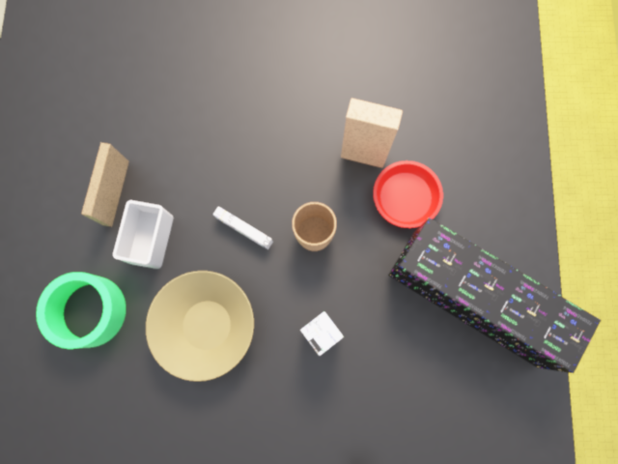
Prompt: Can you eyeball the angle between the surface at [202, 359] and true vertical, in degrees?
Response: 41°

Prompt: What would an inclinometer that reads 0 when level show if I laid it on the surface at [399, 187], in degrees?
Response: 0°

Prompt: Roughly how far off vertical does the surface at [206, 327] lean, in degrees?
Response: 90°

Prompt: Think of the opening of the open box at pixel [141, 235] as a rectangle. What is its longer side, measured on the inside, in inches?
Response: 2.9 inches

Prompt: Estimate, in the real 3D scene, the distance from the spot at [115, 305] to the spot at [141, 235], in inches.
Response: 4.2 inches

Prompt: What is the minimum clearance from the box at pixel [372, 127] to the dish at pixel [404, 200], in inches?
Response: 0.3 inches

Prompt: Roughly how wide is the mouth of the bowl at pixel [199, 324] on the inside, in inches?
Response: 5.3 inches

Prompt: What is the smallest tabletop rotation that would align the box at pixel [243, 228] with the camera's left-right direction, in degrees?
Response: 32°

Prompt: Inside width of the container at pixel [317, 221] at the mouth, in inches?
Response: 2.0 inches

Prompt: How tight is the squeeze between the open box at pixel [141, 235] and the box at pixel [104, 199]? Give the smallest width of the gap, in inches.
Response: 1.3 inches

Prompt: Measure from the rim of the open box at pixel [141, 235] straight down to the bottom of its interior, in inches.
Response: 1.9 inches

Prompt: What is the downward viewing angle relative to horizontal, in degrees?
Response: 78°

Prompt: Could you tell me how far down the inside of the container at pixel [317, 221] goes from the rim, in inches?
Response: 2.4 inches

